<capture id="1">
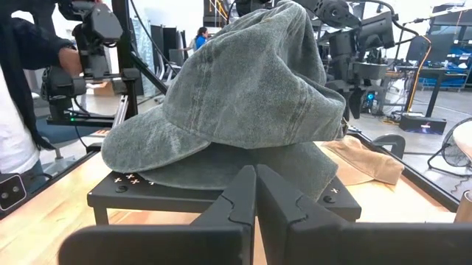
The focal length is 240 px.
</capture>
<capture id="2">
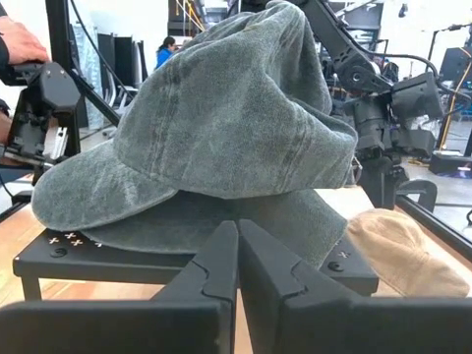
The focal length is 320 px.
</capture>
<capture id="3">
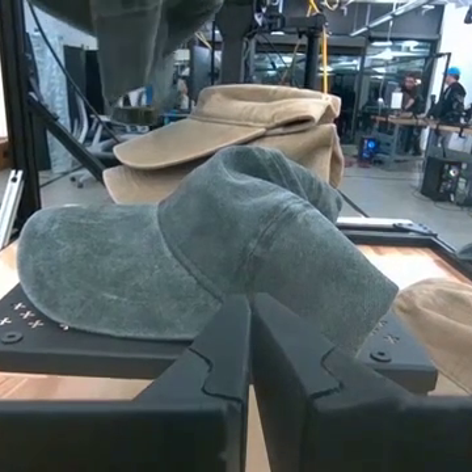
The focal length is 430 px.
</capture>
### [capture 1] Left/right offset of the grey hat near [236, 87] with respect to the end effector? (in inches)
Maybe 0.4 in to the left.

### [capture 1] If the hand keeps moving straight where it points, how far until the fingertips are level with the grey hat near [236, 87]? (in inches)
Approximately 2.7 in.

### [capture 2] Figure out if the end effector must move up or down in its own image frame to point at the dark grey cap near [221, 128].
Up, in the camera frame.

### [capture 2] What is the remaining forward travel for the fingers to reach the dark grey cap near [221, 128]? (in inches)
It's 2.5 in.

